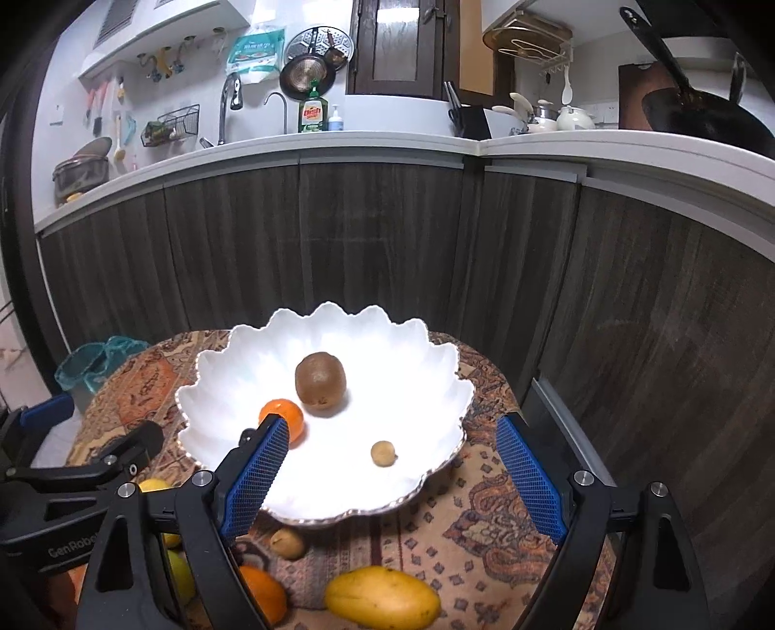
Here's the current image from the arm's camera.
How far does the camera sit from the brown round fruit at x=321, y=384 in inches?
11.4 inches

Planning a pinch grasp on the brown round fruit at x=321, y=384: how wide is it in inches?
2.1 inches

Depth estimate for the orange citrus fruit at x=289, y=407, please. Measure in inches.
10.3 inches

